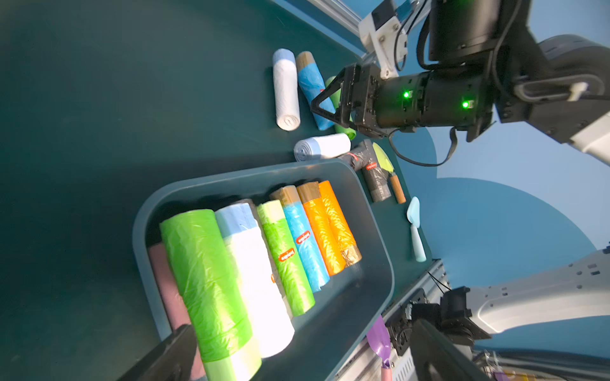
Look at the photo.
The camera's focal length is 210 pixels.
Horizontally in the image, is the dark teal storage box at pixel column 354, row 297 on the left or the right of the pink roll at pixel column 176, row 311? Right.
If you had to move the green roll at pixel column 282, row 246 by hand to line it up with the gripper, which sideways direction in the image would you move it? Right.
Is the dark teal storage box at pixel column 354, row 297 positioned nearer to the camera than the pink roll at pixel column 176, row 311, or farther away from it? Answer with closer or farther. Farther.
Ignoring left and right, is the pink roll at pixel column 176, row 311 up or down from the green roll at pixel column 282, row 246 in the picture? Down.
